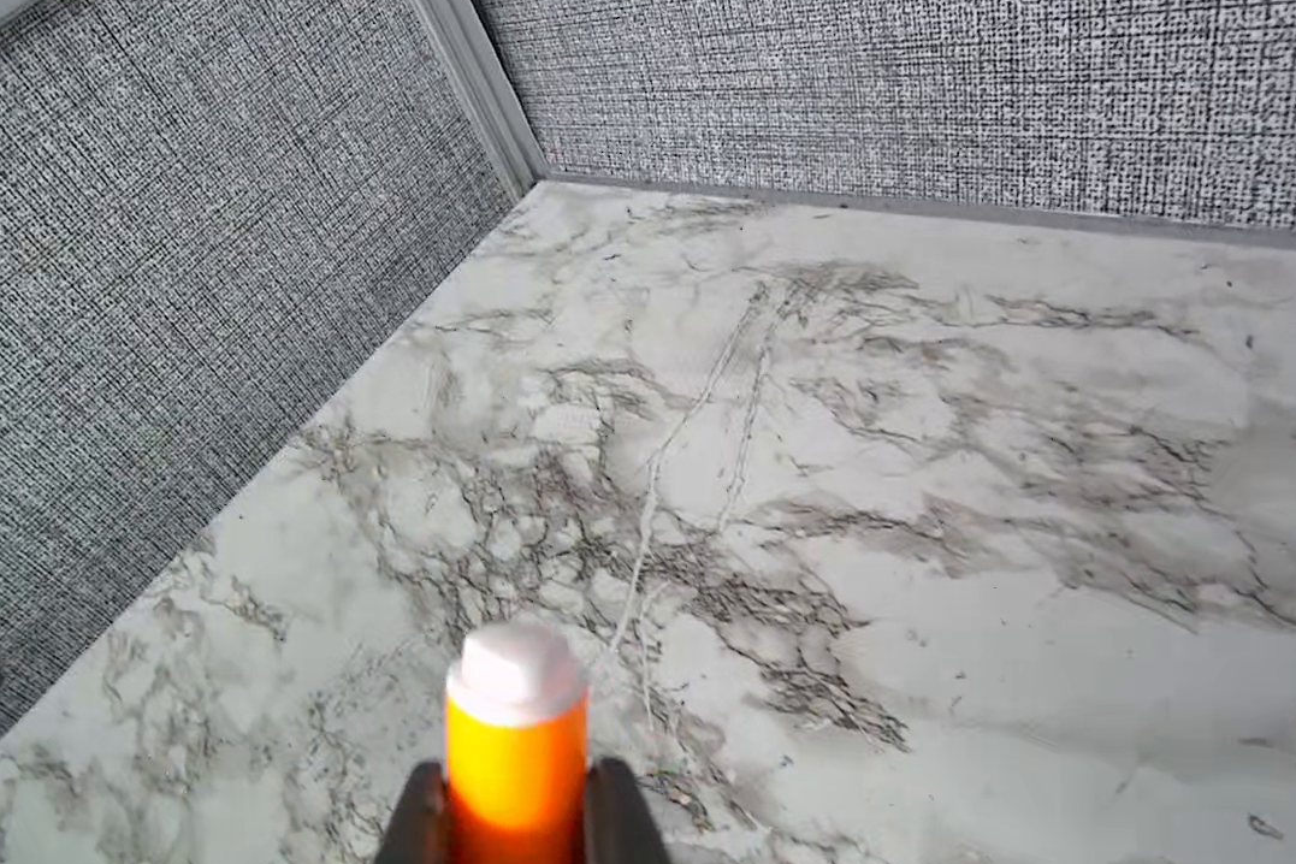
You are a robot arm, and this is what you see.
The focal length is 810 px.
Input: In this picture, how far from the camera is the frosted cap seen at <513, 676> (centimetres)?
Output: 8.3
